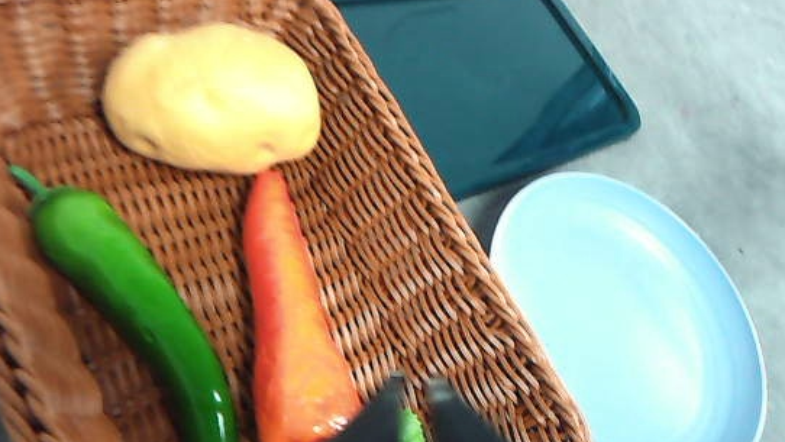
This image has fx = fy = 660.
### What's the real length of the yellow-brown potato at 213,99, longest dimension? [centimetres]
It's about 9.1 centimetres long.

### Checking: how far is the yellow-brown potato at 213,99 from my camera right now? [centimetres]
I'd say 27.7 centimetres.

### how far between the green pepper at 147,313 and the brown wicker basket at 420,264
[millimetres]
~123 millimetres

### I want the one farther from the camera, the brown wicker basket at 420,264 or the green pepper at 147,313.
My answer is the brown wicker basket.

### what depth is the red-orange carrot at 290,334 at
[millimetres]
Its depth is about 268 millimetres.

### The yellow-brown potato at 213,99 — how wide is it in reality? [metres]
Approximately 0.065 metres.

